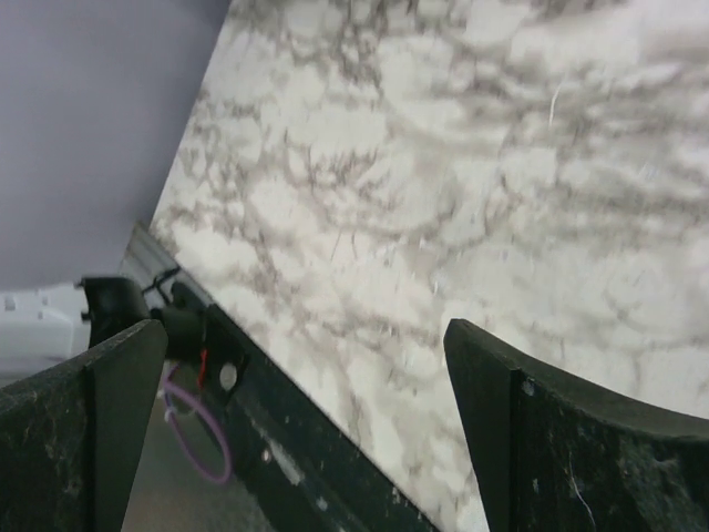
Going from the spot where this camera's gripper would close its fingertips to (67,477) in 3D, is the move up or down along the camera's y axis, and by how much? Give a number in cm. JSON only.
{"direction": "down", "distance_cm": 2.2}

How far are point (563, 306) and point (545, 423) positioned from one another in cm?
25.2

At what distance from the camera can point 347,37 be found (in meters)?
0.501

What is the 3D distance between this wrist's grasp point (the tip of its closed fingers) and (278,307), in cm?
36.1

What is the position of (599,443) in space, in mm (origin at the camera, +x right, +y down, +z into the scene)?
(35, 25, 70)

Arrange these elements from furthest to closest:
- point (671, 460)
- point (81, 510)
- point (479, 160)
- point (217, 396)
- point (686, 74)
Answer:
point (217, 396), point (479, 160), point (686, 74), point (81, 510), point (671, 460)

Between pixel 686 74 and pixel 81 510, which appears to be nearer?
pixel 81 510

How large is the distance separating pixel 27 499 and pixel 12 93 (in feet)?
2.290

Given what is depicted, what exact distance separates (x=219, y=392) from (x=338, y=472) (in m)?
0.187

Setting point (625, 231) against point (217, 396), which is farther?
point (217, 396)

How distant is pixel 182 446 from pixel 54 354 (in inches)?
8.16

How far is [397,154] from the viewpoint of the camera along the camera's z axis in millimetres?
430

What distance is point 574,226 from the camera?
1.052 feet

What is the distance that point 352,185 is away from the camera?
1.510 ft

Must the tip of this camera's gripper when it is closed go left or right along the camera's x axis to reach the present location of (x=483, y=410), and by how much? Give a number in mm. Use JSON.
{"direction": "right", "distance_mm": 48}

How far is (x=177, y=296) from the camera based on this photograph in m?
0.632

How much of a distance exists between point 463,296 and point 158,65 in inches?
23.16

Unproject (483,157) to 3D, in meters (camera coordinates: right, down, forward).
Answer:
(0.098, -0.082, 0.373)

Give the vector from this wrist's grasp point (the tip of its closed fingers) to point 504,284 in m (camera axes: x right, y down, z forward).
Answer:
(0.121, -0.006, 0.196)

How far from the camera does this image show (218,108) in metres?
0.655

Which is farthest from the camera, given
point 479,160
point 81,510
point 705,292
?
point 479,160

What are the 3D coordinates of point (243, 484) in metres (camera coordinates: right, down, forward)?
(-0.116, 0.228, 0.490)

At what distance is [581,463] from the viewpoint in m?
0.075

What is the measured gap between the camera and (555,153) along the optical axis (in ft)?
1.105

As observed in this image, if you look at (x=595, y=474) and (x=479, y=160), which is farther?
(x=479, y=160)

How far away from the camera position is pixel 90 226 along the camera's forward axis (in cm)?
72.4
